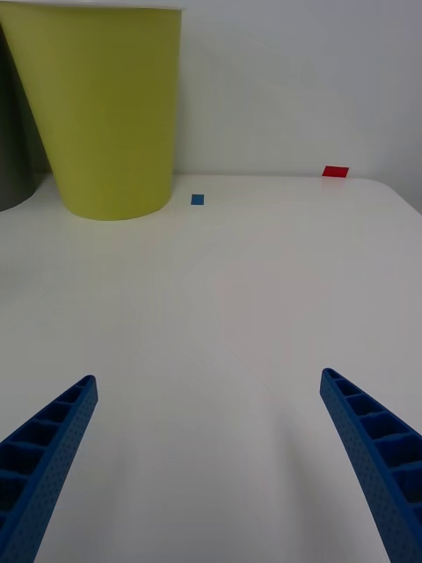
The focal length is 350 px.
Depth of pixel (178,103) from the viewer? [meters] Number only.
0.526
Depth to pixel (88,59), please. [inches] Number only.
13.0
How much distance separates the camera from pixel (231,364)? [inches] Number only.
10.7
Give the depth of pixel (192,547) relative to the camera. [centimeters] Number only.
17.6
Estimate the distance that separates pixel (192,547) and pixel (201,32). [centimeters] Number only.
56.5
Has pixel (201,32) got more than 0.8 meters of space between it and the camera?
No
